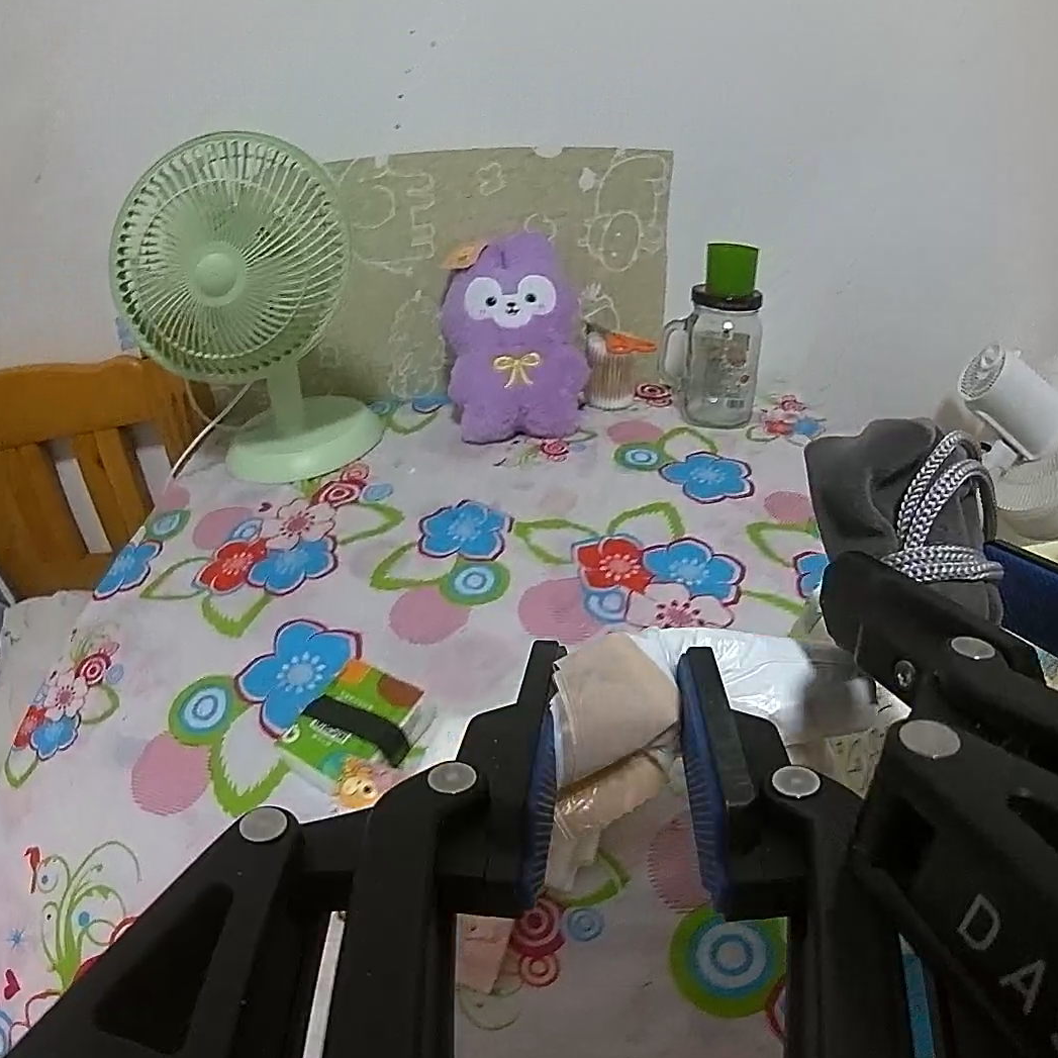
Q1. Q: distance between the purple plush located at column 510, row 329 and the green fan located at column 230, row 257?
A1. 27.5 cm

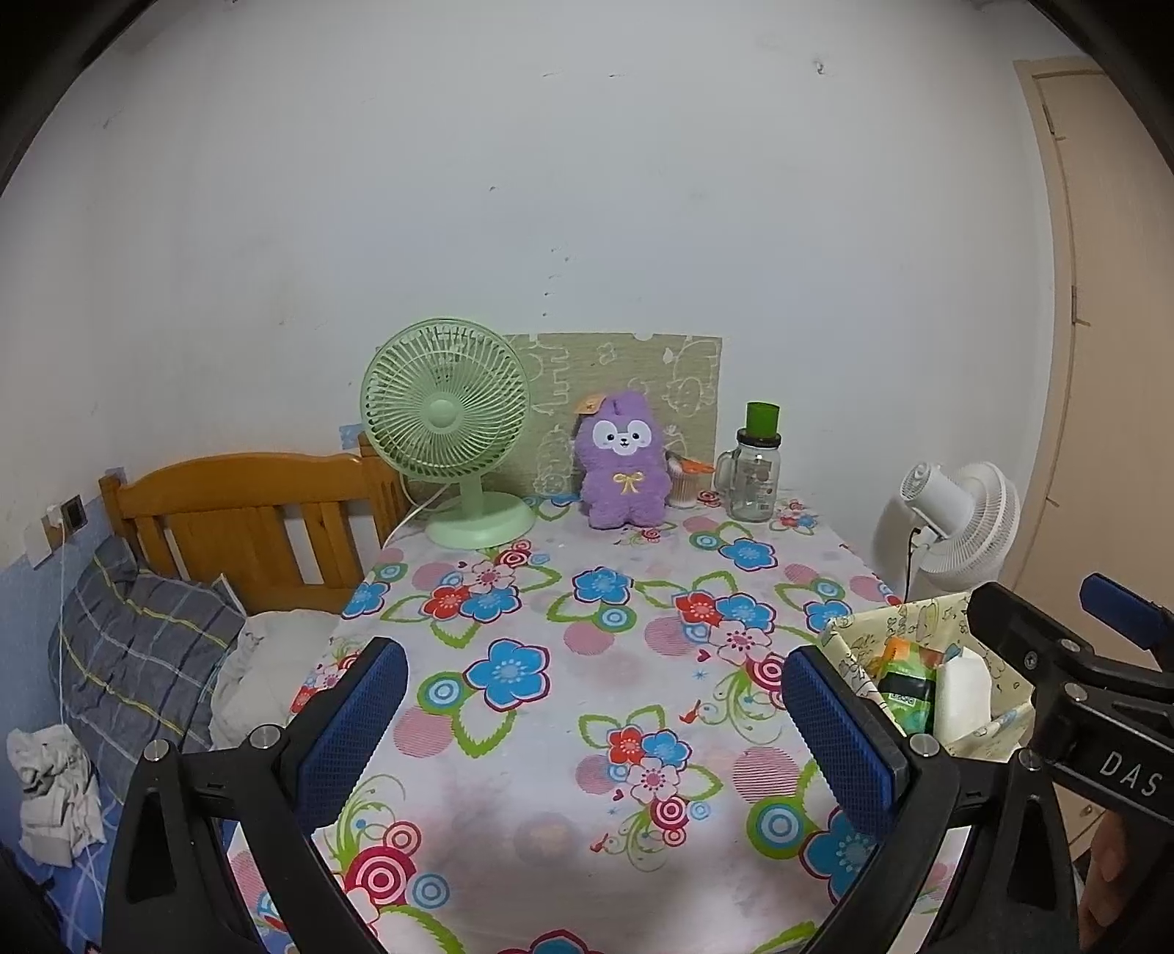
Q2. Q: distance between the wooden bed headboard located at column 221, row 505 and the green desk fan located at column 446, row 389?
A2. 66.3 cm

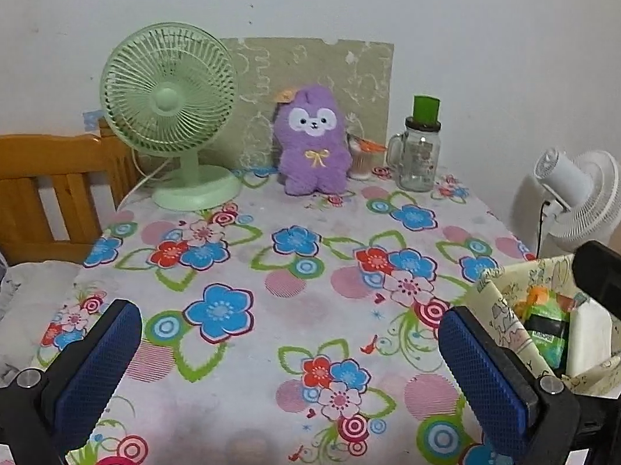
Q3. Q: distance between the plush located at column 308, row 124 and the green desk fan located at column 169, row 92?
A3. 28.0 cm

